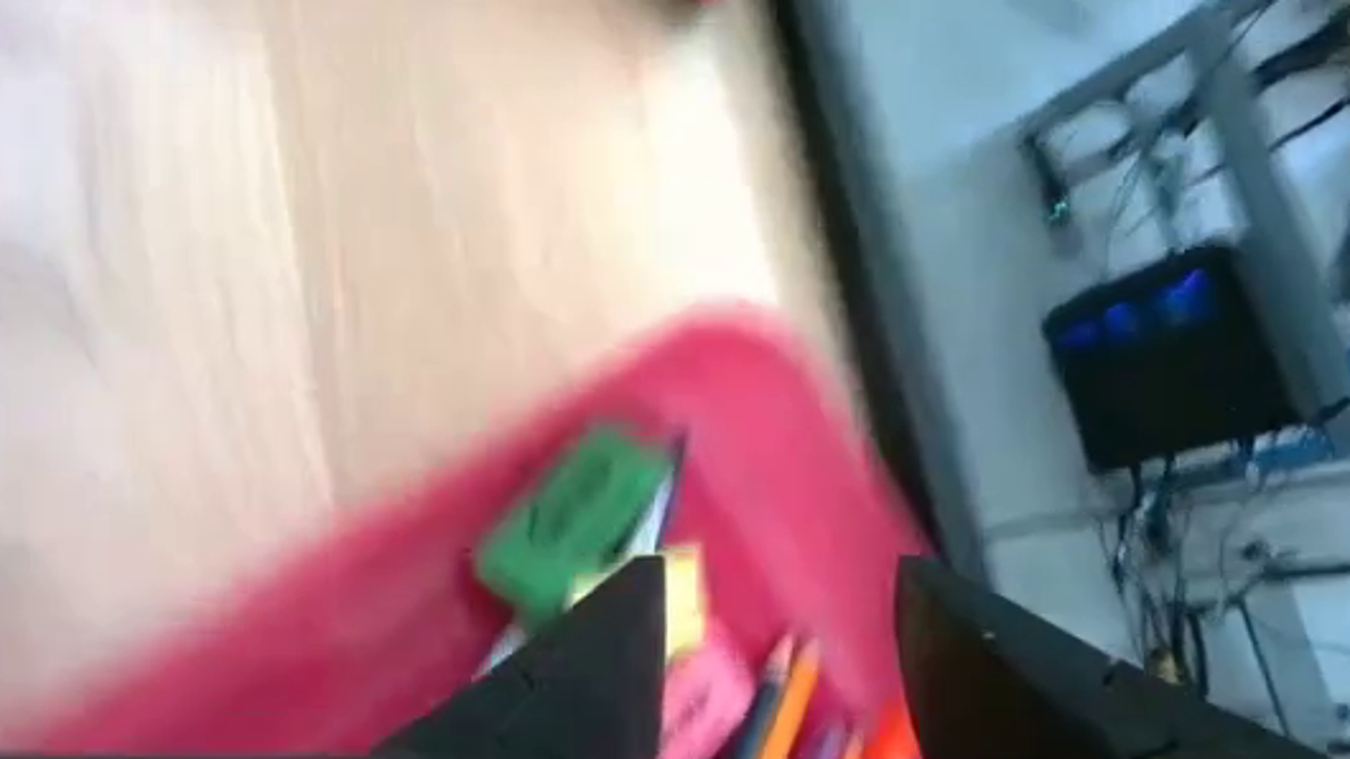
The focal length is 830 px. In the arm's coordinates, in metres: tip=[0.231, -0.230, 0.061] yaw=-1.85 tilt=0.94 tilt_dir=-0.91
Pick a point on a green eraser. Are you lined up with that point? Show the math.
Green eraser: at (569, 515)
Where the gripper would land if it went straight down: (509, 638)
Gap right in the picture ≈ 0.005 m
Gap up in the picture ≈ 0.024 m
Picture right, in the arm's axes = (cos(yaw), sin(yaw)) = (cos(-1.85), sin(-1.85)) = (-0.276, -0.961)
Picture up, in the arm's axes = (-sin(yaw), cos(yaw)) = (0.961, -0.276)
Move = gap right * picture right + gap up * picture up = 0.005 * (-0.276, -0.961) + 0.024 * (0.961, -0.276) = (0.022, -0.011) m
Goal = tip + move = (0.231, -0.230) + (0.022, -0.011) = (0.253, -0.241) m
Length of the move = sqrt(0.022^2 + (-0.011)^2) = 0.025 m
Lined up (within 0.02 m)? 0.025 >= 0.02, so no
